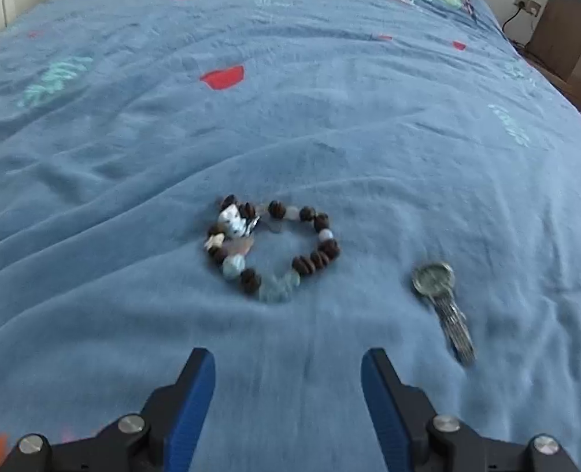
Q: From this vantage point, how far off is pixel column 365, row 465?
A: 125 mm.
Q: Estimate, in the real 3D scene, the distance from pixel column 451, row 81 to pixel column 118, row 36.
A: 433 mm.
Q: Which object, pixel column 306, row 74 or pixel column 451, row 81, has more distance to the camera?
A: Pixel column 451, row 81.
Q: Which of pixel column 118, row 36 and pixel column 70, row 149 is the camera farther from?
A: Pixel column 118, row 36.
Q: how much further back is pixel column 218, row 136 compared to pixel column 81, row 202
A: 49 mm.
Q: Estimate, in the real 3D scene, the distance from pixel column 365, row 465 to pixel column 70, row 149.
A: 259 mm.
